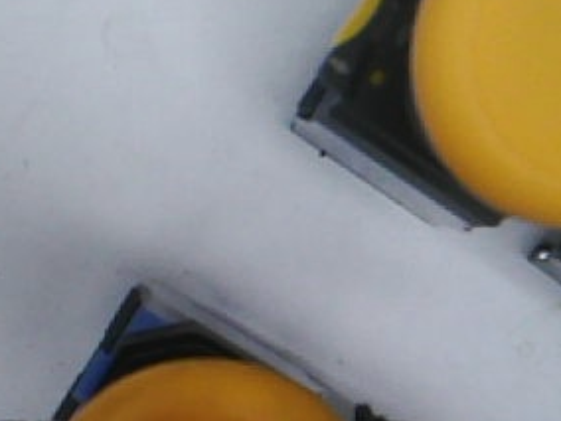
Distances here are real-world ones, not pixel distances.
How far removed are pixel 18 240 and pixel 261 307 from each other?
4.7 centimetres

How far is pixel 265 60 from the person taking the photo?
181 millimetres

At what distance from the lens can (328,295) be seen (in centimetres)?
18.3

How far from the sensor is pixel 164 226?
17.8 cm

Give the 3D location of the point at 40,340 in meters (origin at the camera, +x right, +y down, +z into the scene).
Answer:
(-0.044, 0.024, 0.174)

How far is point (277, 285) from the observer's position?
0.181 meters

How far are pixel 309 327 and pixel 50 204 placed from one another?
0.053m

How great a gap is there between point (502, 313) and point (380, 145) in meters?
0.057

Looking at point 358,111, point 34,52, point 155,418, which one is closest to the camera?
point 155,418

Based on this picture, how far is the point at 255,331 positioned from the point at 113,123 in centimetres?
4.7

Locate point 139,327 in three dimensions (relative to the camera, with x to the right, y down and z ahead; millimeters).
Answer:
(-22, 18, 150)

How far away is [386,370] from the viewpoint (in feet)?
0.606

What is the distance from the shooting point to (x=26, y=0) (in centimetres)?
17.3

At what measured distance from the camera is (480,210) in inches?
6.04

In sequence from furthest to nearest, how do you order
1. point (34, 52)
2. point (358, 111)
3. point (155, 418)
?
point (34, 52)
point (358, 111)
point (155, 418)

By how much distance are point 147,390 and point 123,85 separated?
86mm

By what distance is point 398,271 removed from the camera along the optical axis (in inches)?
7.28

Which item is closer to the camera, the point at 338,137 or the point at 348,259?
the point at 338,137

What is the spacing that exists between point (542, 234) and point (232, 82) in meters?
0.065

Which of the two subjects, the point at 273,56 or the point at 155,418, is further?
the point at 273,56

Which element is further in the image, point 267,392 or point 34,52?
point 34,52

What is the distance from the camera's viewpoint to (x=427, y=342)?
18.6 centimetres

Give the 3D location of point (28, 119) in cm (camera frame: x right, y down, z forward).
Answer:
(-4.6, -1.7, 17.4)
